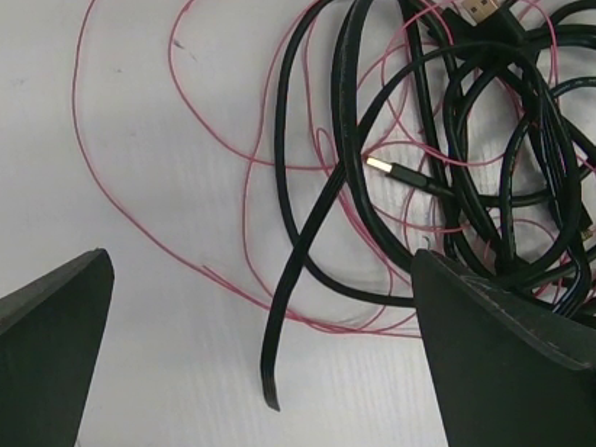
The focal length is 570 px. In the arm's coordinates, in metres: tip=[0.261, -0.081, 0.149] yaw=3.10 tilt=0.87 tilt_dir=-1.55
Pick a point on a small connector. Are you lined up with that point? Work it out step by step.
Small connector: at (480, 3)
Going straight down, the gripper lands at: (282, 227)
Error right in the picture: about 0.089 m
Error up in the picture: about 0.100 m
Picture right, in the arm's axes = (cos(yaw), sin(yaw)) = (cos(3.10), sin(3.10)) = (-0.999, 0.042)
Picture up, in the arm's axes = (-sin(yaw), cos(yaw)) = (-0.042, -0.999)
Move = error right * picture right + error up * picture up = 0.089 * (-0.999, 0.042) + 0.100 * (-0.042, -0.999) = (-0.093, -0.096) m
Goal = tip + move = (0.261, -0.081) + (-0.093, -0.096) = (0.168, -0.177) m
Distance to move = sqrt((-0.093)^2 + (-0.096)^2) = 0.134 m
Lined up (within 0.02 m)? 0.134 >= 0.02, so no
